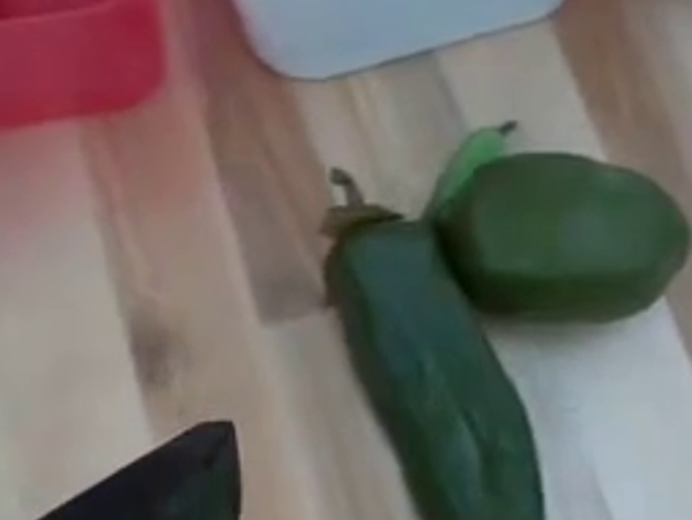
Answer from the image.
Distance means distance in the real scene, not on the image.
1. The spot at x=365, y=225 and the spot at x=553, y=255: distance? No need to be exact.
About 58 mm
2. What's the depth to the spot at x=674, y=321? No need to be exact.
About 293 mm
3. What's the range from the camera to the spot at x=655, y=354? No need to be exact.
About 290 mm
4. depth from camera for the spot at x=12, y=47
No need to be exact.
About 274 mm
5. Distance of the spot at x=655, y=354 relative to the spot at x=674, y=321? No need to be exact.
About 13 mm
